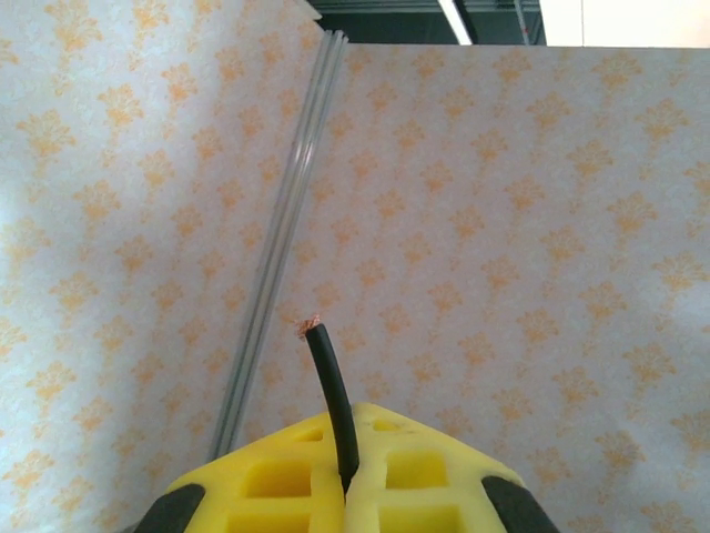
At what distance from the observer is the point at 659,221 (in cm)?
56.6

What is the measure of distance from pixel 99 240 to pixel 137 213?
0.203 feet

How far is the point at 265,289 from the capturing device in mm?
839

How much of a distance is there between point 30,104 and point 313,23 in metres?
0.494

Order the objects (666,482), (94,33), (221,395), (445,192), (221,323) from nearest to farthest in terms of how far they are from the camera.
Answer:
(94,33) → (666,482) → (445,192) → (221,323) → (221,395)

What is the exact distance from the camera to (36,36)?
1.489 ft

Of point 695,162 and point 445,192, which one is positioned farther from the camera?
point 445,192

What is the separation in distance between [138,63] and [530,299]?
0.621 m

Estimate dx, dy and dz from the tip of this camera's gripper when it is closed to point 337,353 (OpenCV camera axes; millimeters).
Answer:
(-22, 120, 692)

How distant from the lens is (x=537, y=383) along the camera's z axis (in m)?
0.628

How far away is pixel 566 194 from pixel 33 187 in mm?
682

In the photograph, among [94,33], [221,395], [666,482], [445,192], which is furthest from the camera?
[221,395]

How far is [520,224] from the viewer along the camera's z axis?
0.651m

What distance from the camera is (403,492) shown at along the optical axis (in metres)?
0.061

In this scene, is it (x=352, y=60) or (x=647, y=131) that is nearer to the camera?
(x=647, y=131)

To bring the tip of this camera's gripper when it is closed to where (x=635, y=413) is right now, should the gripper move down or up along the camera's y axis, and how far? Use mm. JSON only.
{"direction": "down", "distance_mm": 157}

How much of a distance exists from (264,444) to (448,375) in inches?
25.72

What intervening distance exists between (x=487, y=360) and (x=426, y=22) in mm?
3235

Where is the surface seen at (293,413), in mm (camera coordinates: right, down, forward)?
(-103, 269, 802)

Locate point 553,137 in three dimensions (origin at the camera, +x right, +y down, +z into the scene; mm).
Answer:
(297, -190, 634)

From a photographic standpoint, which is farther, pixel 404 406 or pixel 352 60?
pixel 352 60

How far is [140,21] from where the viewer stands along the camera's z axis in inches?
21.09

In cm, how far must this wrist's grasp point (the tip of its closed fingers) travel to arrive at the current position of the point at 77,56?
57.2

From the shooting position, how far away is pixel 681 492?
1.773ft

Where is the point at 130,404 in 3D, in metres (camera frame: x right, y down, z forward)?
(-0.345, 0.215, 0.681)

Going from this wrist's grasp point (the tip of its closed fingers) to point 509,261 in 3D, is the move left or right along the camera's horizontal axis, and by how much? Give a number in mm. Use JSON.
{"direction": "right", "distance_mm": 240}

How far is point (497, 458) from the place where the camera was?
2.117 feet
